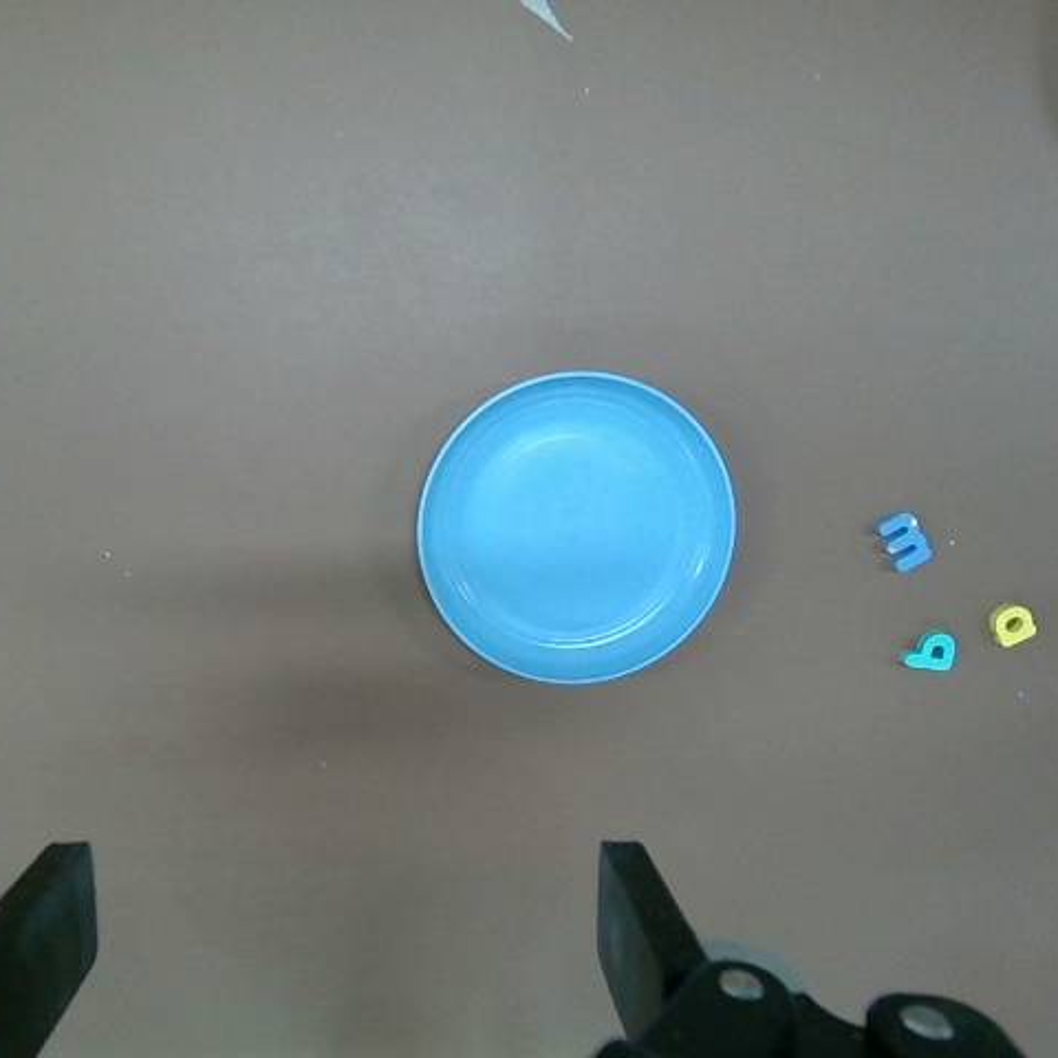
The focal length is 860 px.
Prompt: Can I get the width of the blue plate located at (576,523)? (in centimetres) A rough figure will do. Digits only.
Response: 20

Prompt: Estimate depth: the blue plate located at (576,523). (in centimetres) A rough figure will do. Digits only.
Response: 55

